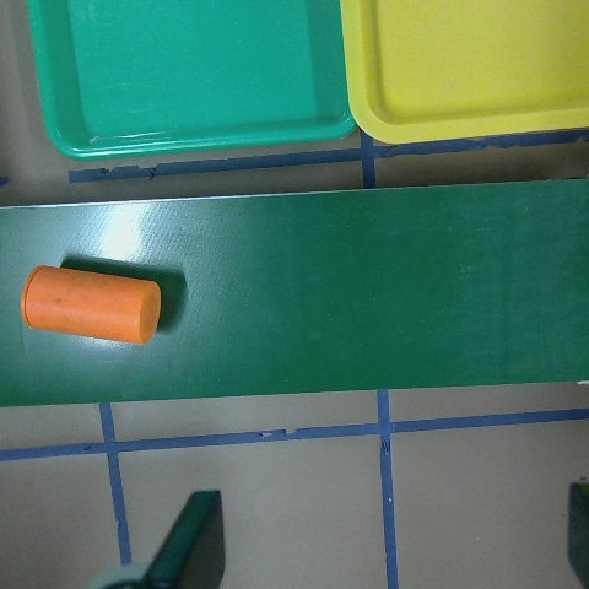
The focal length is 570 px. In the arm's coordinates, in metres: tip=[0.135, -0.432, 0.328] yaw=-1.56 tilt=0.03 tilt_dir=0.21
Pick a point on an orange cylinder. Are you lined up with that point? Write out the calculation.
Orange cylinder: at (68, 301)
Going straight down, the gripper lands at: (369, 343)
Gap right in the picture ≈ -0.210 m
Gap up in the picture ≈ 0.038 m
Picture right, in the arm's axes = (cos(yaw), sin(yaw)) = (cos(-1.56), sin(-1.56)) = (0.011, -1.000)
Picture up, in the arm's axes = (-sin(yaw), cos(yaw)) = (1.000, 0.011)
Move = gap right × picture right + gap up × picture up = -0.210 × (0.011, -1.000) + 0.038 × (1.000, 0.011) = (0.036, 0.210) m
New position = tip + move = (0.135, -0.432) + (0.036, 0.210) = (0.171, -0.222) m
Length of the move = √(0.036² + 0.210²) = 0.213 m
Lined up (within 0.02 m)? 0.213 ≥ 0.02, so no
